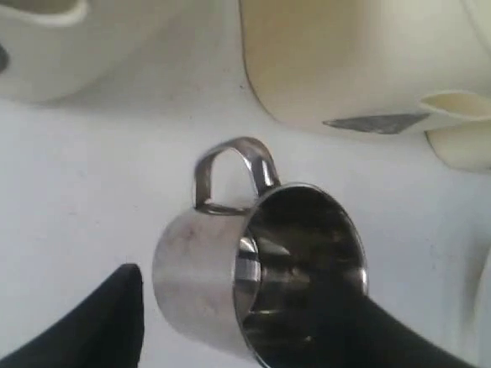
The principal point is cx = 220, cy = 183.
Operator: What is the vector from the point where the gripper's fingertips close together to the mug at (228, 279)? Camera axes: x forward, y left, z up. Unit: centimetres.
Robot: (5.3, -0.2, -0.8)
